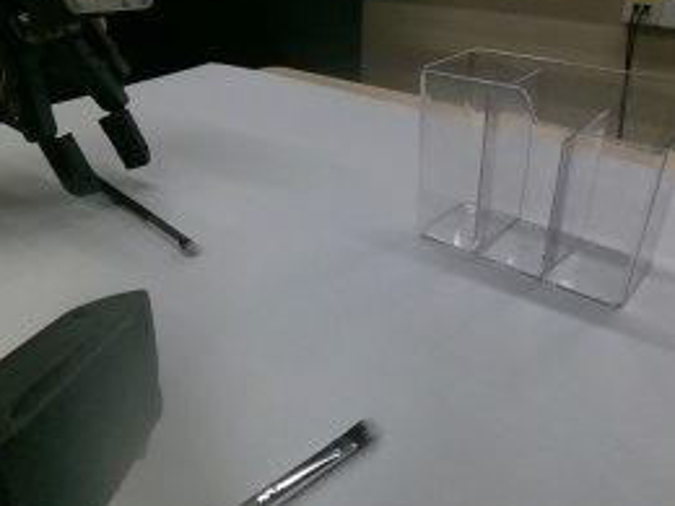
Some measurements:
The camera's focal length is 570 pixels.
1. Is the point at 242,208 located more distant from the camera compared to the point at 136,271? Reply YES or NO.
YES
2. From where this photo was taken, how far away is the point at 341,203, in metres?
Roughly 0.388m
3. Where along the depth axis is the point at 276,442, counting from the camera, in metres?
Roughly 0.217m
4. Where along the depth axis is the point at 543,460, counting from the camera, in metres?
Roughly 0.201m
